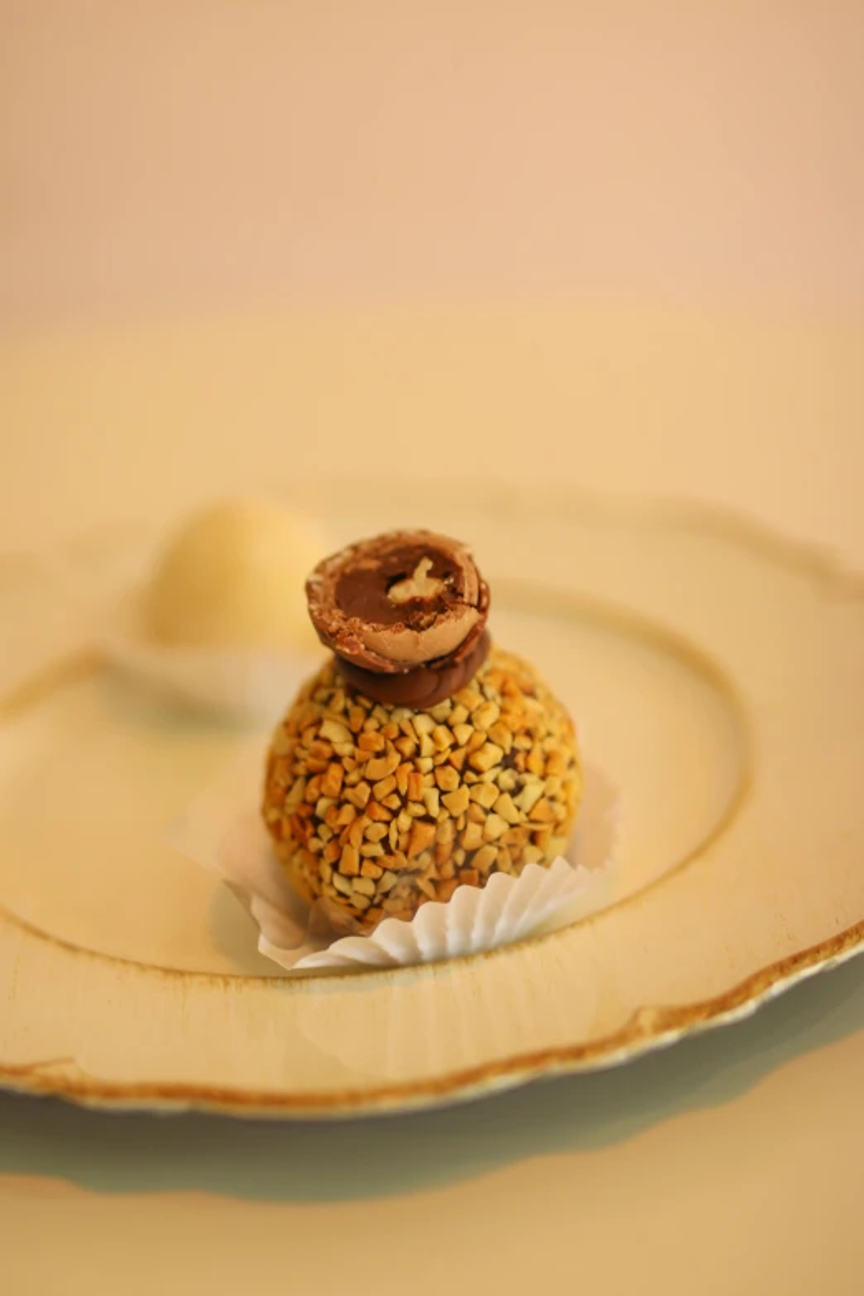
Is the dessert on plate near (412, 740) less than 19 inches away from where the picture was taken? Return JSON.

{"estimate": true}

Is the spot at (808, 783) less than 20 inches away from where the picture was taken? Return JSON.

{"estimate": true}

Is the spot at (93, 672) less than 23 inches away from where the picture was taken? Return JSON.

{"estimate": true}

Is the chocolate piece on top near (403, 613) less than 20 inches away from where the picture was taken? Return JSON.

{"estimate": true}

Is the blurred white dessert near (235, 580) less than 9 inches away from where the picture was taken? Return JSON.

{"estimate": false}

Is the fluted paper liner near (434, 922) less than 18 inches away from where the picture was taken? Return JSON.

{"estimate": true}

